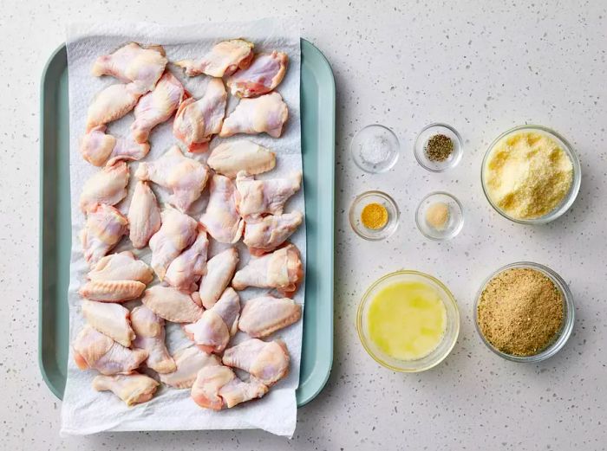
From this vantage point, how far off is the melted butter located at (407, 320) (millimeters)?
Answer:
1119 millimeters
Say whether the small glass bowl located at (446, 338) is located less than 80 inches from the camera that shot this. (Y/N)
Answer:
Y
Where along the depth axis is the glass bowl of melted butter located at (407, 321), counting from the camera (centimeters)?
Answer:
111.9 centimeters
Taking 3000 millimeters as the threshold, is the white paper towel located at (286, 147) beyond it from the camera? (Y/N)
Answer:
N
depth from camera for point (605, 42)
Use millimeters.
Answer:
1137 millimeters
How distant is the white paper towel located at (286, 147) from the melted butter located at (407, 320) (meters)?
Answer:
0.250 meters
